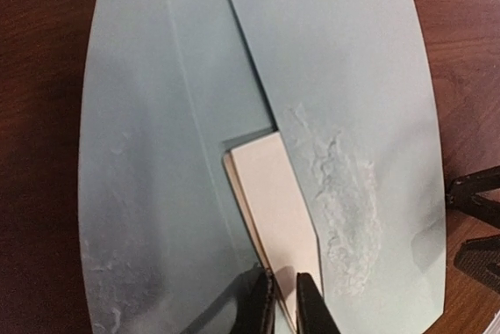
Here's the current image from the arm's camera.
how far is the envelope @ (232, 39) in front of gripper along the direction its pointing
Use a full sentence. Measured along the approach axis, the fingertips are short of the envelope @ (232, 39) by 2.6 cm.
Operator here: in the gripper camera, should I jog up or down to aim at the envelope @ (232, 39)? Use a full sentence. To point right at the envelope @ (232, 39), the image-frame shift for the gripper is up.
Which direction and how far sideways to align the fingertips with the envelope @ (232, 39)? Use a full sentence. The sideways correction needed to align the end effector with the envelope @ (232, 39) is 1.7 cm to the left.
